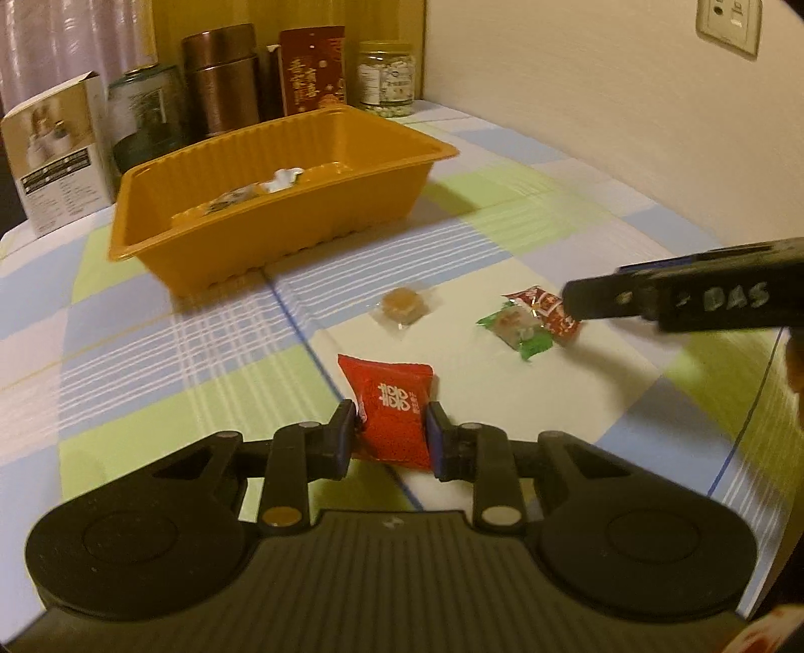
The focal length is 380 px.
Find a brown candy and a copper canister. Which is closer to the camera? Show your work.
Brown candy: at (402, 304), depth: about 23.4 cm
Copper canister: at (221, 81), depth: about 40.2 cm
Comparison: 23.4 < 40.2
Closer to the camera: brown candy
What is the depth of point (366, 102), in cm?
57.6
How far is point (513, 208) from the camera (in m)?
0.349
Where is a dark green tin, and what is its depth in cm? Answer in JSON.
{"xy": [146, 116], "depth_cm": 36.1}
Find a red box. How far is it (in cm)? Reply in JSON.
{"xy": [312, 71], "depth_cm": 46.7}
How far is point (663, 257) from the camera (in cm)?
30.0
